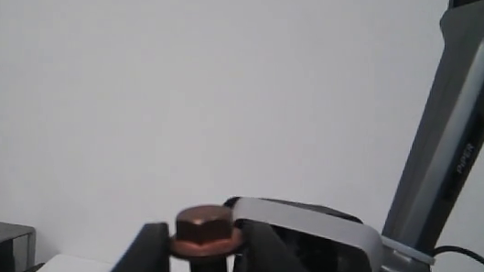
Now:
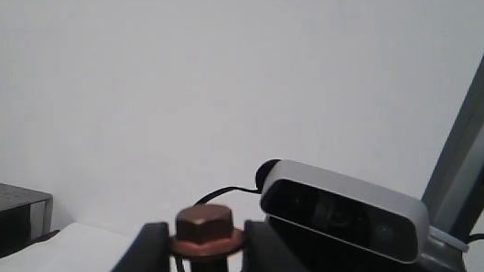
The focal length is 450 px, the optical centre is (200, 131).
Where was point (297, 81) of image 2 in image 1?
[271, 100]
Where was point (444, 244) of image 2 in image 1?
[411, 259]
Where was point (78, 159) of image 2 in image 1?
[59, 190]
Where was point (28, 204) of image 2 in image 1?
[11, 239]
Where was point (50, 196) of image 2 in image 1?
[33, 229]
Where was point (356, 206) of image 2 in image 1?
[315, 237]
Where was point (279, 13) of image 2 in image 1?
[248, 35]
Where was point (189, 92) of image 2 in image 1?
[166, 116]
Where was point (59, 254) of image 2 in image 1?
out of view
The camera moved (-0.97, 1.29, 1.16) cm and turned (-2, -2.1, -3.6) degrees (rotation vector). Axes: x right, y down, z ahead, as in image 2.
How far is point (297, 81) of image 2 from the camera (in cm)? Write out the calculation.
Same point in image 1: (271, 100)
Lens distortion: small
With the camera's turn undone = (271, 100) rotated by (2, 2.1, 3.6) degrees = (291, 89)
Parallax in y = 89 - 81 = 8 px, too small to triangulate
Depth by eye ≈ 77.1 cm
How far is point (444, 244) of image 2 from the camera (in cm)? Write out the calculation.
Same point in image 1: (411, 259)
Lens distortion: small
With the camera's turn undone = (411, 259) rotated by (2, 2.1, 3.6) degrees = (421, 258)
Parallax in x = 421 - 444 = -23 px
Pixels from centre = 421 - 200 = 221 px
Depth = (focal length × move right - pixels from centre × move ahead) / parallax = (450 × (-0.97) - 221 × 1.16) / (-23) = (-436.5 - 256.36) / (-23) = -692.86 / (-23) = 30.1 cm
